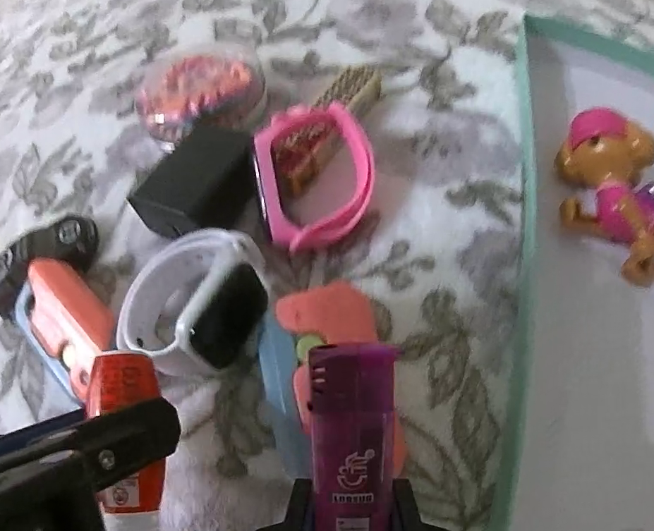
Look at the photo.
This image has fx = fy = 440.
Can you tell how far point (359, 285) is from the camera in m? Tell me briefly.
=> Looks like 0.171 m.
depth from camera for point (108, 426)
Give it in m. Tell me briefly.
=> Somewhere near 0.083 m.
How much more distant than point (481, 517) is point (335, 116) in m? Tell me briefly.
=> Depth difference is 0.056 m.
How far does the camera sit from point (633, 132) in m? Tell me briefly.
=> I'd say 0.144 m.
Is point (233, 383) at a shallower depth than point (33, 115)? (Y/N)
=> Y
